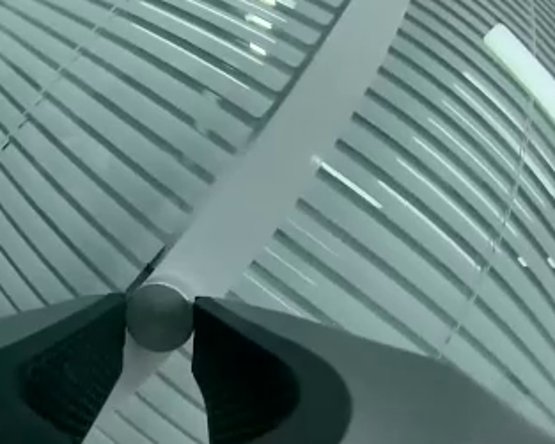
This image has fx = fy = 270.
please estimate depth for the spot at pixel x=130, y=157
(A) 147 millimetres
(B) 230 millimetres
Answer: A
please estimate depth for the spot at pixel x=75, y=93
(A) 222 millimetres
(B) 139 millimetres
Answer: B
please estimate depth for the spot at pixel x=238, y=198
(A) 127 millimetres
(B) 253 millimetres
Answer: A
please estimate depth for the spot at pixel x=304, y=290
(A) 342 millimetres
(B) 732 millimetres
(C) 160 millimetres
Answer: C
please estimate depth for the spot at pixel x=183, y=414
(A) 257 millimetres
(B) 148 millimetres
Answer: B
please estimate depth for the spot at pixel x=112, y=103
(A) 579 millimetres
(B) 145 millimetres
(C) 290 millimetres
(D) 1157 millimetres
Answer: B
